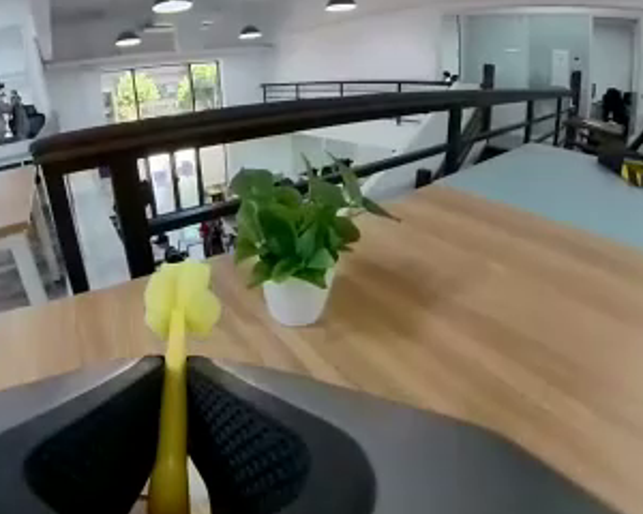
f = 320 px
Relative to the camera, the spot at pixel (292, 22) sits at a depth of 588 cm.
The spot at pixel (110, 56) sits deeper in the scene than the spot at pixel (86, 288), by 353 cm.
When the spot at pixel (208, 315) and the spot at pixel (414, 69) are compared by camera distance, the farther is the spot at pixel (414, 69).
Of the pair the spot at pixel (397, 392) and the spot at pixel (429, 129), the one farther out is the spot at pixel (429, 129).
